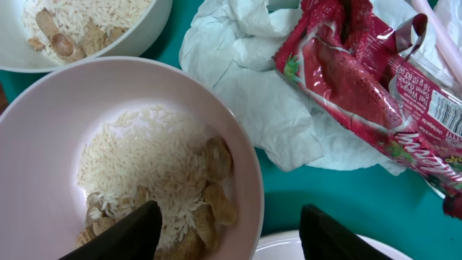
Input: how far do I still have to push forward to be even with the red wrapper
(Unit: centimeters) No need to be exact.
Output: Approx. 2 cm.
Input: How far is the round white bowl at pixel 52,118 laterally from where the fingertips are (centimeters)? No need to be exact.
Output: 8 cm to the left.
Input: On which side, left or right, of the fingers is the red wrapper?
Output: Right.
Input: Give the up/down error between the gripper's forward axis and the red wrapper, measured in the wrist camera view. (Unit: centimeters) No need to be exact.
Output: 4 cm up.
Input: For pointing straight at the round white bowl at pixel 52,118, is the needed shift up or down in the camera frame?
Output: Up.
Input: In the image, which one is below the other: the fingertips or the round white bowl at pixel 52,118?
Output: The fingertips.
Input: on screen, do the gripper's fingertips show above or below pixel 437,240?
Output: Above.
